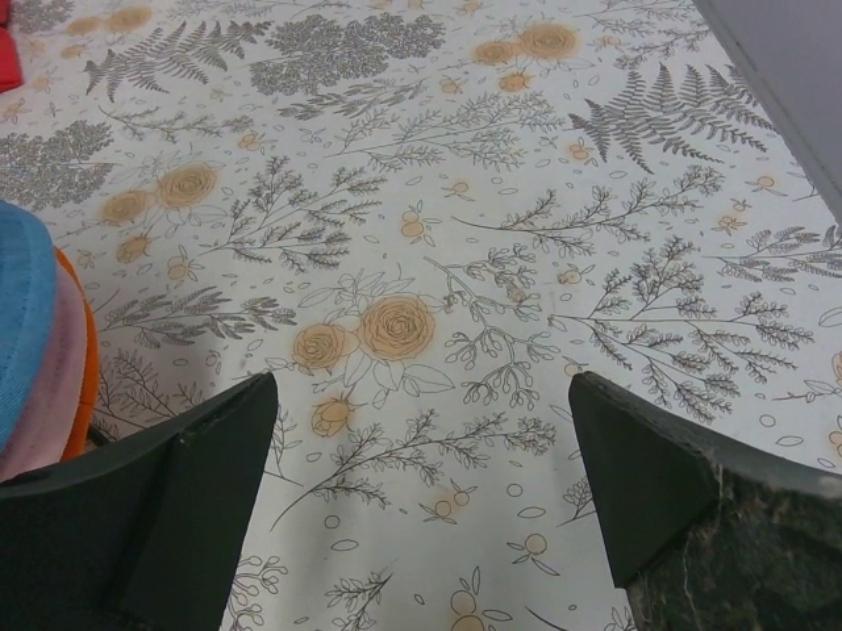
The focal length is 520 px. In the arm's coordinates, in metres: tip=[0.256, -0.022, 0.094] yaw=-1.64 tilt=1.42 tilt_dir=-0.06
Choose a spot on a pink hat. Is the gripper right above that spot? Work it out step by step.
Pink hat: at (36, 443)
Where the gripper would land: (443, 471)
Gap right in the image ≈ -0.109 m
Gap up in the image ≈ -0.017 m, after correcting for the viewing angle (in raw pixels, the point is above the landing spot)
Image right, in the arm's axes = (cos(yaw), sin(yaw)) = (cos(-1.64), sin(-1.64)) = (-0.069, -0.998)
Image up, in the arm's axes = (-sin(yaw), cos(yaw)) = (0.998, -0.069)
Move = gap right · image right + gap up · image up = -0.109 · (-0.069, -0.998) + (-0.017) · (0.998, -0.069) = (-0.009, 0.110) m
Target = tip + move = (0.256, -0.022) + (-0.009, 0.110) = (0.247, 0.088) m
Length of the move = √((-0.009)² + 0.110²) = 0.110 m
Lined up (within 0.02 m)? 0.110 ≥ 0.02, so no
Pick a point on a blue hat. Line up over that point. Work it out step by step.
Blue hat: at (28, 257)
Where the gripper would land: (443, 471)
Gap right in the image ≈ -0.117 m
Gap up in the image ≈ 0.034 m
Image right, in the arm's axes = (cos(yaw), sin(yaw)) = (cos(-1.64), sin(-1.64)) = (-0.069, -0.998)
Image up, in the arm's axes = (-sin(yaw), cos(yaw)) = (0.998, -0.069)
Move = gap right · image right + gap up · image up = -0.117 · (-0.069, -0.998) + 0.034 · (0.998, -0.069) = (0.042, 0.114) m
Target = tip + move = (0.256, -0.022) + (0.042, 0.114) = (0.298, 0.092) m
Length of the move = √(0.042² + 0.114²) = 0.121 m
Lined up to begin with (within 0.02 m)? 0.121 ≥ 0.02, so no
